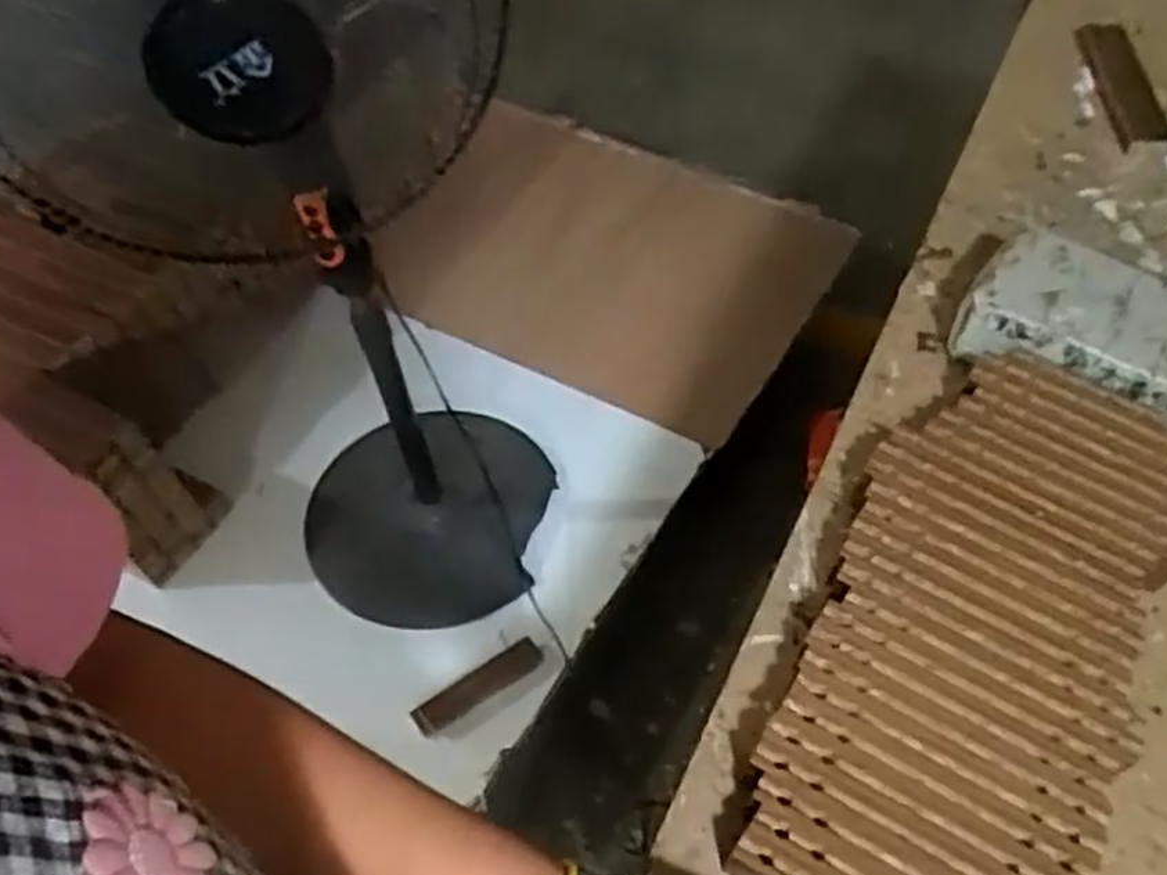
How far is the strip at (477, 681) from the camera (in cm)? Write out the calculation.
Edges: (416, 727), (541, 646)
True size ≈ 19.2 cm
Size in the image = √((541 − 416)² + (727 − 646)²) = 149 px
Focal length ≈ 960 px
Distance from the camera = focal length × true size ÷ size in the image = 960 × 19.2 ÷ 149 = 123.7 cm
